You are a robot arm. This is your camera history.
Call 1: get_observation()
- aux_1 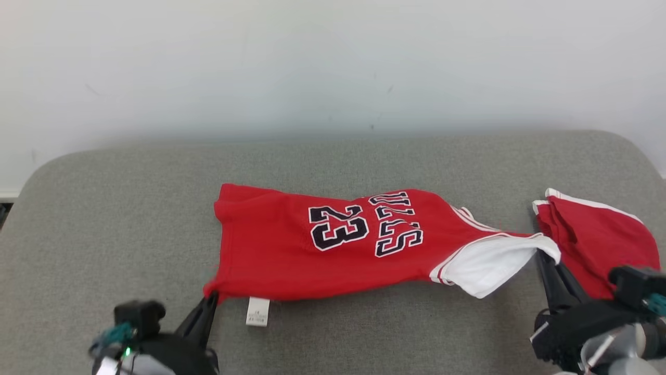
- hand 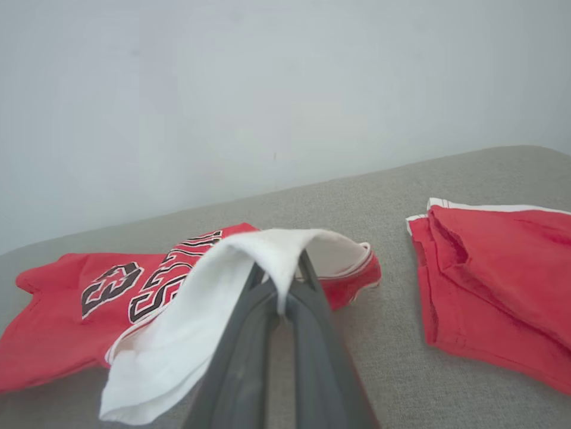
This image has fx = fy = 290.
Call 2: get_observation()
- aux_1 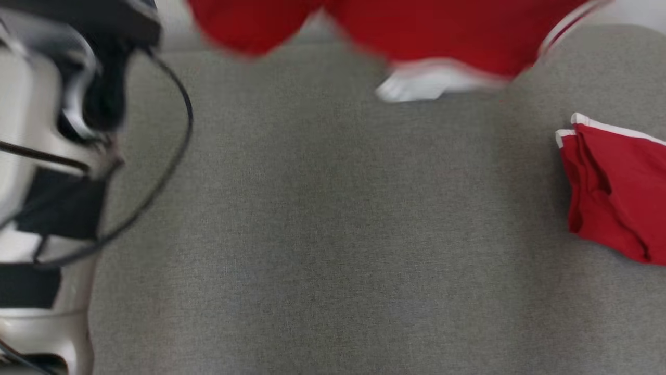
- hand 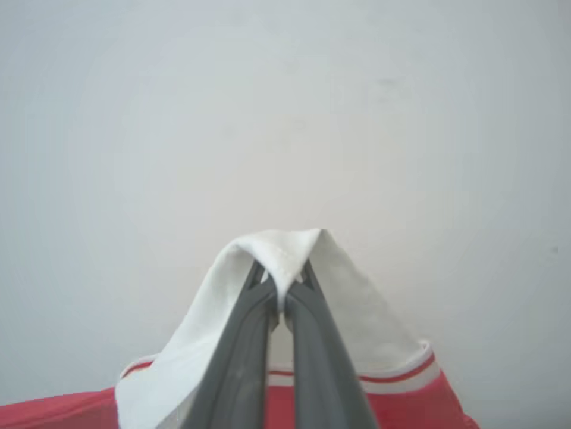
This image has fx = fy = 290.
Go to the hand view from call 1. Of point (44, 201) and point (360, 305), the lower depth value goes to point (360, 305).
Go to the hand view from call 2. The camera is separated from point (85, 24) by 371 millimeters.
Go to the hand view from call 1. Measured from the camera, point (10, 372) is 247 millimeters away.
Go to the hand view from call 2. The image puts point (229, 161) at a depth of 372 millimeters.
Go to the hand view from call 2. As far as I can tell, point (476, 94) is 355 millimeters from the camera.
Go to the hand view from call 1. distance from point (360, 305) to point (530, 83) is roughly 517 millimeters
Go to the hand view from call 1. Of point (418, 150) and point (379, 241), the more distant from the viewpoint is point (418, 150).
